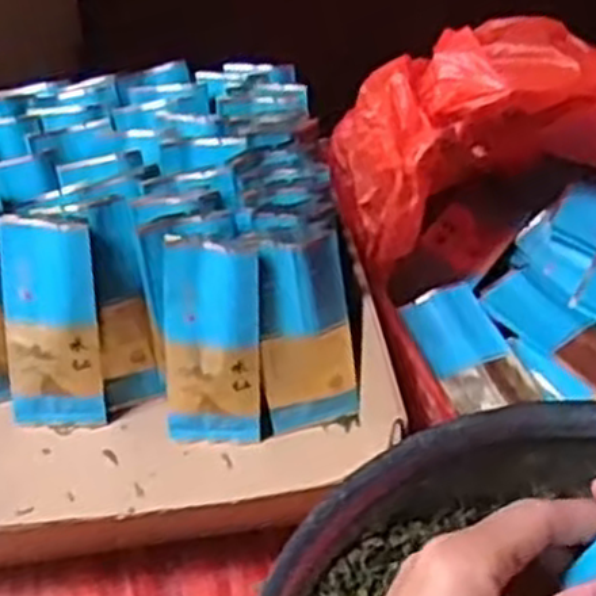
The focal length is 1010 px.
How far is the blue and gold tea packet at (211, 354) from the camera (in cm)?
57.5
